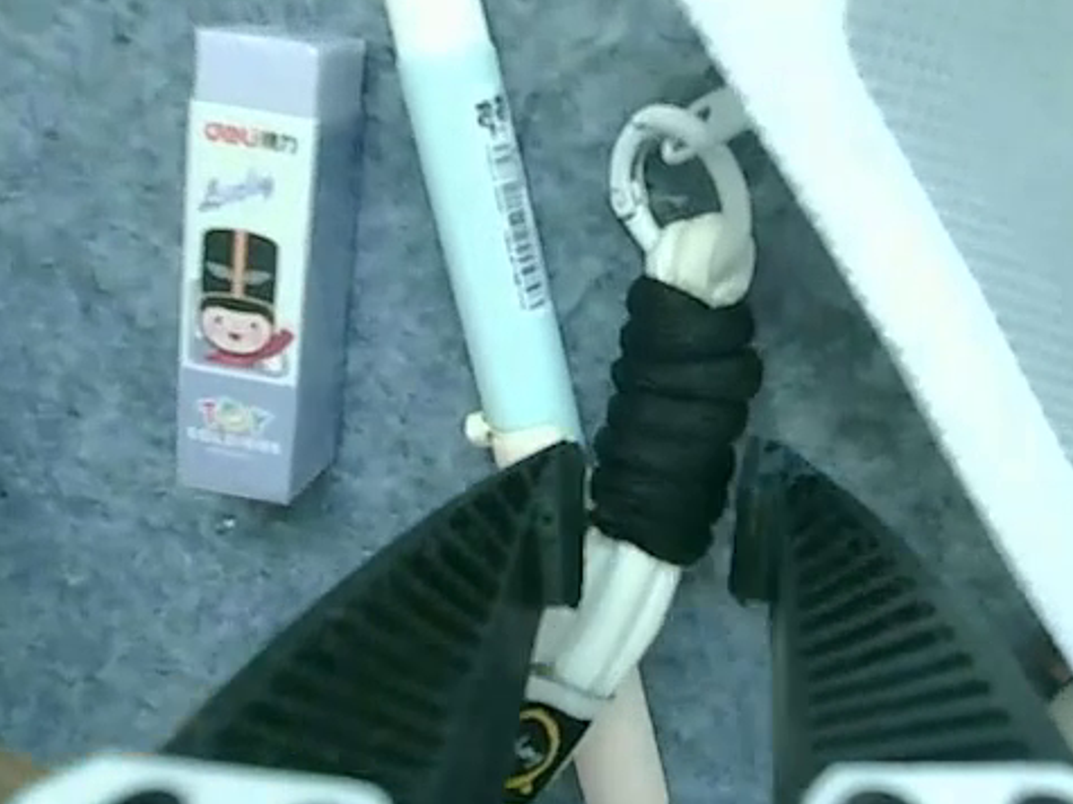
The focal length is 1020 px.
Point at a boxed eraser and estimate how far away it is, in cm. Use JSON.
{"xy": [274, 123], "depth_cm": 12.0}
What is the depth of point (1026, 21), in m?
0.123
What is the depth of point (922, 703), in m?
0.085
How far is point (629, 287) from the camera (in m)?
0.129
